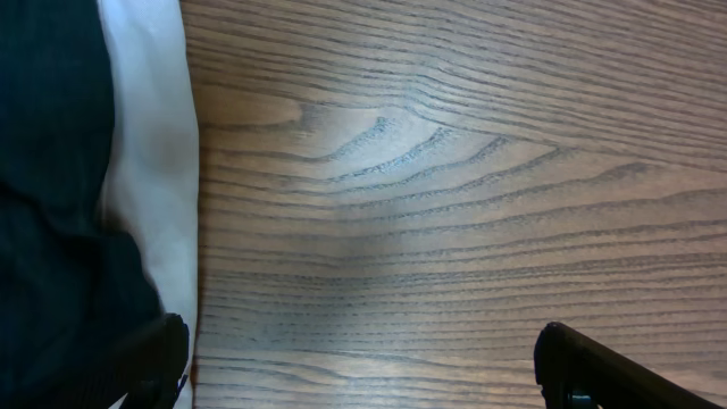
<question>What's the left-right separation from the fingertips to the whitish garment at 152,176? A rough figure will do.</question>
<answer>Around 8 cm left.</answer>
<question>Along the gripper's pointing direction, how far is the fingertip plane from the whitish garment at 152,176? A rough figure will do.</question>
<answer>Estimated 6 cm.</answer>
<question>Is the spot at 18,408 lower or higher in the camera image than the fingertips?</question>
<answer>In the camera image, the spot at 18,408 appears lower than the fingertips.</answer>
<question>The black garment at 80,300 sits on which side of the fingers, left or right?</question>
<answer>Hmm, left.</answer>
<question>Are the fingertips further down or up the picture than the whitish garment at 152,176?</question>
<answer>The fingertips are further down in the picture.</answer>
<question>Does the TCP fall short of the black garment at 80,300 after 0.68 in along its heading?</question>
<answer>Yes.</answer>
